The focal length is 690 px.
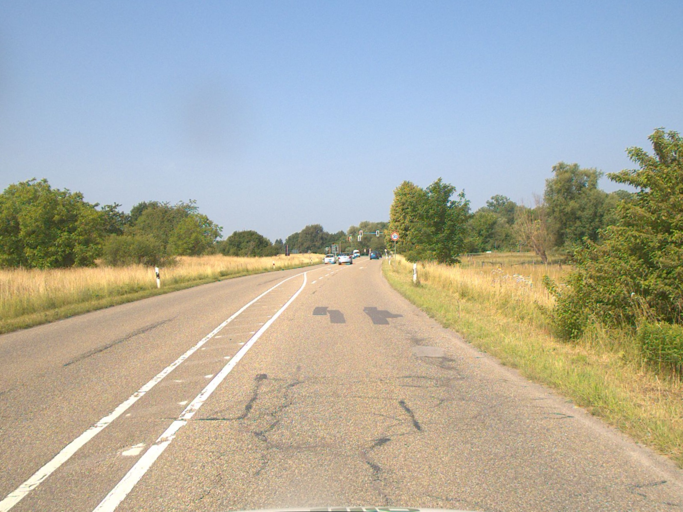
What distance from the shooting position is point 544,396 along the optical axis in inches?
300

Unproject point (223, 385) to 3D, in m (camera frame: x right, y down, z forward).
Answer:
(-1.38, 1.44, 8.01)

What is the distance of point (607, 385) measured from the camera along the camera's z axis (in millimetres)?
7410

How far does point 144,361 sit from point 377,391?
3.73 meters

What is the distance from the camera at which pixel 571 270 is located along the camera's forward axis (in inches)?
559

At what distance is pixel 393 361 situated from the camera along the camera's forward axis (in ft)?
32.8

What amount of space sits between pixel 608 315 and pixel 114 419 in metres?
9.17

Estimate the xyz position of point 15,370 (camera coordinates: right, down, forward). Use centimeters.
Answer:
(-427, 143, 896)

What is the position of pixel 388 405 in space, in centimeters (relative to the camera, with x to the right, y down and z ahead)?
(48, 146, 705)

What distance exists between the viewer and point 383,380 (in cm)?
844

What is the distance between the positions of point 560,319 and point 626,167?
280 cm

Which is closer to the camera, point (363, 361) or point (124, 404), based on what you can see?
point (124, 404)

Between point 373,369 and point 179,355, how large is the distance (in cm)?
310

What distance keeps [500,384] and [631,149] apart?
5849mm

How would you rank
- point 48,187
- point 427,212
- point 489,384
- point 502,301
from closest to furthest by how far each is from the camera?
point 489,384
point 502,301
point 427,212
point 48,187

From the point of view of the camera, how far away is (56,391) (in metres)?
7.58

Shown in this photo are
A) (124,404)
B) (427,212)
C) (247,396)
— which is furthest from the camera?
(427,212)

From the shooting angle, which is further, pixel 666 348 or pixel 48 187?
pixel 48 187

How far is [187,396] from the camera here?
24.3ft

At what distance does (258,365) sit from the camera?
9545mm

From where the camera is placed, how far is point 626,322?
34.1ft

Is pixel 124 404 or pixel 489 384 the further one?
pixel 489 384

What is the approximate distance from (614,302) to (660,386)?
400cm
